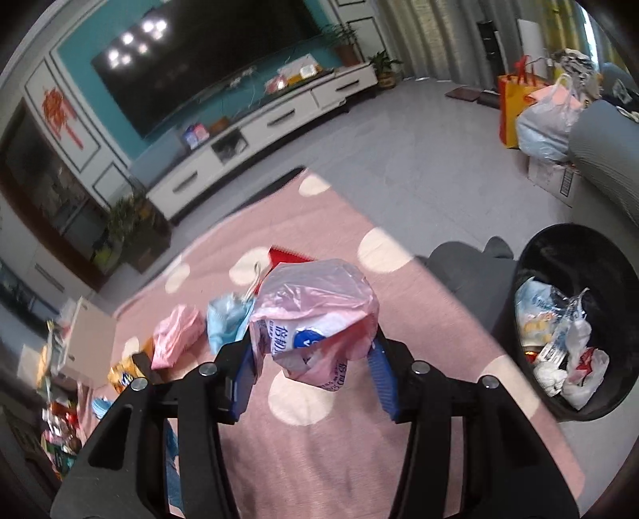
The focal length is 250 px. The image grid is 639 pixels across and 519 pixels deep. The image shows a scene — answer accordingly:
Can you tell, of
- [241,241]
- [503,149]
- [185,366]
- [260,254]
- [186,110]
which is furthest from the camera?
[186,110]

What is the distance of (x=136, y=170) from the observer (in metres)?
1.380

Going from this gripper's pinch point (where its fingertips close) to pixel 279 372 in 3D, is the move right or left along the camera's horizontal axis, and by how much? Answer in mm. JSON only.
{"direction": "left", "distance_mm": 40}

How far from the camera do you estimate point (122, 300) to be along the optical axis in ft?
4.952

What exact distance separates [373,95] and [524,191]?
1638mm

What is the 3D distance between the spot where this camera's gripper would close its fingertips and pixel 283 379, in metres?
0.135

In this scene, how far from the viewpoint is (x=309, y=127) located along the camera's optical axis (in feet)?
5.659

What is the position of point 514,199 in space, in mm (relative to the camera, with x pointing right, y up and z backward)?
(730, 224, -671)

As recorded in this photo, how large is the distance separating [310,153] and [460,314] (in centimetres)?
147.1

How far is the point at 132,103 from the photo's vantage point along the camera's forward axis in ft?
3.812

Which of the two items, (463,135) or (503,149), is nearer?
(503,149)

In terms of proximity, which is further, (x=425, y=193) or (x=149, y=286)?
(x=425, y=193)

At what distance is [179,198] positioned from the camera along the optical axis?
5.161 feet

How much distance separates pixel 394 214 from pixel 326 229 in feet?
2.010

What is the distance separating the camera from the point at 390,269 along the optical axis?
0.259m

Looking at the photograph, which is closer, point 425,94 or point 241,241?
point 241,241

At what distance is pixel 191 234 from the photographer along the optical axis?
1.485 metres

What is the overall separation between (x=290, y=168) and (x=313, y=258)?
1.264 m

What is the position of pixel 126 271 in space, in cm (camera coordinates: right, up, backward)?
(-177.9, -11.2, -180.1)

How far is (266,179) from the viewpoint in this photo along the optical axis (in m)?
1.478

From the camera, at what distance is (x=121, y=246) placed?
61.03 inches

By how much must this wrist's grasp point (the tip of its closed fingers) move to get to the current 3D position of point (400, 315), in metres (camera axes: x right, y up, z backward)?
(0.079, -0.017, -0.093)

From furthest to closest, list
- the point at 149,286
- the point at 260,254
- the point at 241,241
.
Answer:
the point at 149,286
the point at 241,241
the point at 260,254

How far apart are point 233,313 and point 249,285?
0.243 ft

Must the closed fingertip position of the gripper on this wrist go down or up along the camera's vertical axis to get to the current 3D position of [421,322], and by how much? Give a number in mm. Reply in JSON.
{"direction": "down", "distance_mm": 22}

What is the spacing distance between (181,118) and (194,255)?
1659 mm

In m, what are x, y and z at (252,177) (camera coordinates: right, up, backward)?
(-0.446, 0.569, -1.592)
